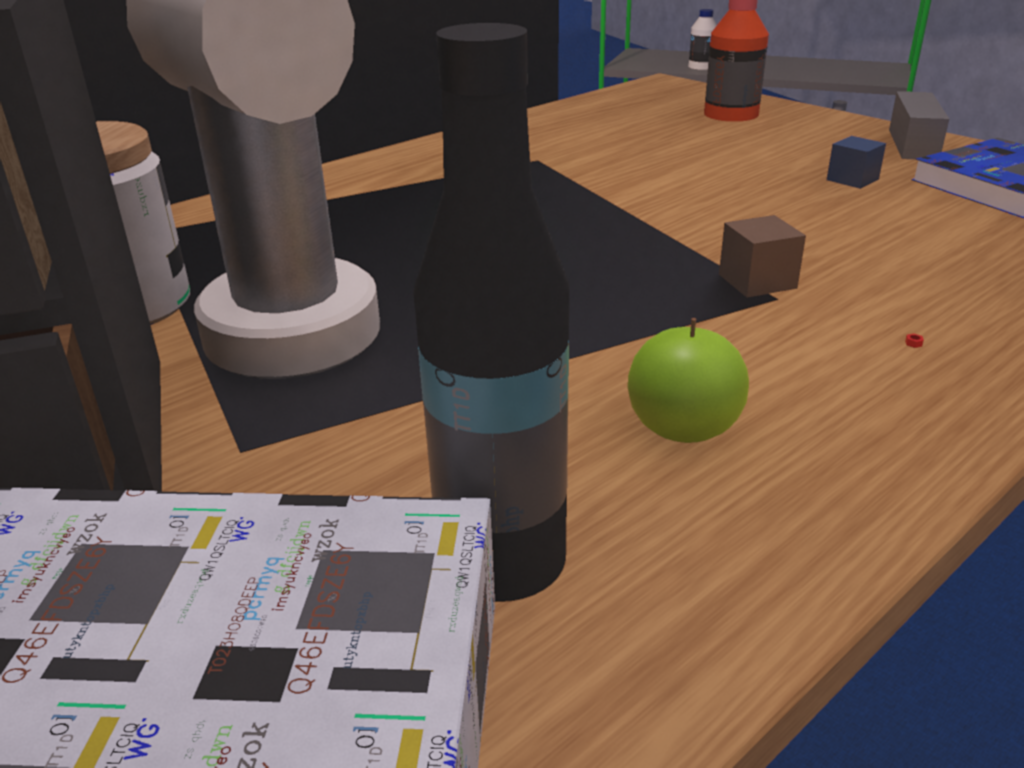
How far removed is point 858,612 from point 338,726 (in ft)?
0.758

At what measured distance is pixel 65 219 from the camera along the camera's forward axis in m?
0.361

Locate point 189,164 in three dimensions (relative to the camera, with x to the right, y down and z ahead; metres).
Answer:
(-0.370, -0.252, 1.029)

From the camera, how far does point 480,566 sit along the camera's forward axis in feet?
1.062

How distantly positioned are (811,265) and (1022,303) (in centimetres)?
14.3

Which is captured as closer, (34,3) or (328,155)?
(34,3)

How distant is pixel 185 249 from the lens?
73.1cm

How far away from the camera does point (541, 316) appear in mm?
325

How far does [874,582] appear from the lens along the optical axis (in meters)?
0.397

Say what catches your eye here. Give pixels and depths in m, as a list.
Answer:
- bottle [736, 64]: 0.972 m

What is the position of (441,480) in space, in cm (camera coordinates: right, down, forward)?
(-2.9, 4.0, 37.0)

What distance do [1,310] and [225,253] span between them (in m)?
0.197

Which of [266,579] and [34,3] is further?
[34,3]

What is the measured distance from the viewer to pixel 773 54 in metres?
4.071

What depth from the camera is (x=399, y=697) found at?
0.902ft

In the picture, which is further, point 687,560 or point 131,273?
point 131,273

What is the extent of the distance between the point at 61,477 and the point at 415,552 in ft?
0.605

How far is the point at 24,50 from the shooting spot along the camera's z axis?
331mm
